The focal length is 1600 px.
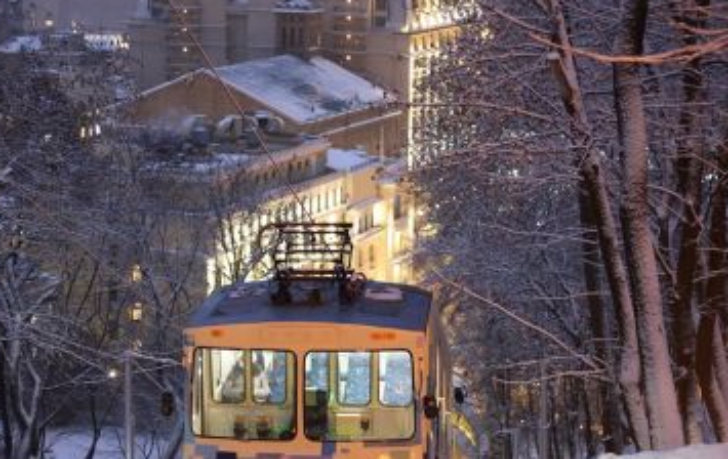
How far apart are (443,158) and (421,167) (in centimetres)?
465

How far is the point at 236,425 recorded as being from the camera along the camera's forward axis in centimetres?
1983

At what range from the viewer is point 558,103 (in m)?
24.4

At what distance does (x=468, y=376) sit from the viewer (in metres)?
58.0

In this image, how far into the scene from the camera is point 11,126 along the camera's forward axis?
1551 inches

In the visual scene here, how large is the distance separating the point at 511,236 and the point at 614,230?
42.4ft

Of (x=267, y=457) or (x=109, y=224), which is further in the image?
(x=109, y=224)

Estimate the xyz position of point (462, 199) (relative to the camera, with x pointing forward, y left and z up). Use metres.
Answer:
(33.28, -2.04, 0.62)

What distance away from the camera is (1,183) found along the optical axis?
126 ft

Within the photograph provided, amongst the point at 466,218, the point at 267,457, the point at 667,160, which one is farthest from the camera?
the point at 466,218

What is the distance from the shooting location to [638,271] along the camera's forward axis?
2232cm

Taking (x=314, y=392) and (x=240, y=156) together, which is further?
(x=240, y=156)

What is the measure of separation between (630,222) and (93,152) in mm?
28913

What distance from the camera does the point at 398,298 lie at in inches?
812

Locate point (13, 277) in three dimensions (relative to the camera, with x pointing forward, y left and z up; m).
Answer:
(41.56, 9.14, -1.26)

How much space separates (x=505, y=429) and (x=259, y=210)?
1495 cm

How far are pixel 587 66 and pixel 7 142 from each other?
18681 mm

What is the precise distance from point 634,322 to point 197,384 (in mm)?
6905

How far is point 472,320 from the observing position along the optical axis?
52109 mm

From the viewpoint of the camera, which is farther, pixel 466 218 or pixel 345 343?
pixel 466 218

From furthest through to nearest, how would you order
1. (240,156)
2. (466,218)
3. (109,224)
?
(240,156) → (109,224) → (466,218)

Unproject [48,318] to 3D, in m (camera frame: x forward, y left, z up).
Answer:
(42.26, 8.37, -2.36)

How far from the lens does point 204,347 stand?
1997cm
